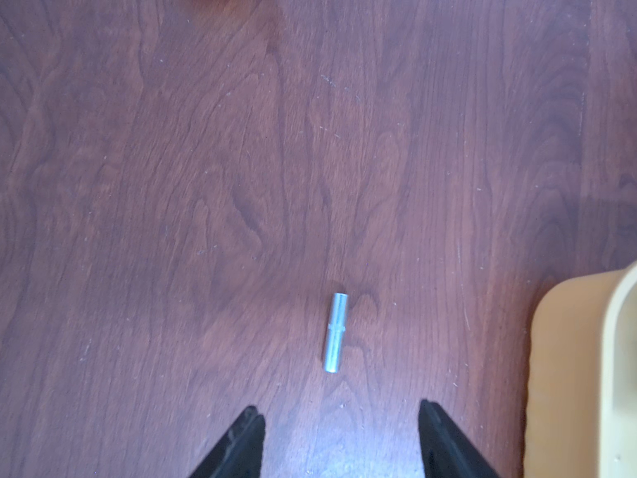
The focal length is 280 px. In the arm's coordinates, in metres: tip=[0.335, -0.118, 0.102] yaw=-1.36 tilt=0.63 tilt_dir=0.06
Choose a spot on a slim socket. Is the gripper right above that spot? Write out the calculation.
Slim socket: at (336, 333)
Where the gripper would land: (332, 354)
Error right in the picture ≈ 0.003 m
Error up in the picture ≈ 0.013 m
Picture right, in the arm's axes = (cos(yaw), sin(yaw)) = (cos(-1.36), sin(-1.36)) = (0.209, -0.978)
Picture up, in the arm's axes = (-sin(yaw), cos(yaw)) = (0.978, 0.209)
Move = error right * picture right + error up * picture up = 0.003 * (0.209, -0.978) + 0.013 * (0.978, 0.209) = (0.013, 0.000) m
New position = tip + move = (0.335, -0.118) + (0.013, 0.000) = (0.348, -0.118) m
Length of the move = sqrt(0.013^2 + 0.000^2) = 0.013 m
Lined up (within 0.02 m)? 0.013 < 0.02, so yes
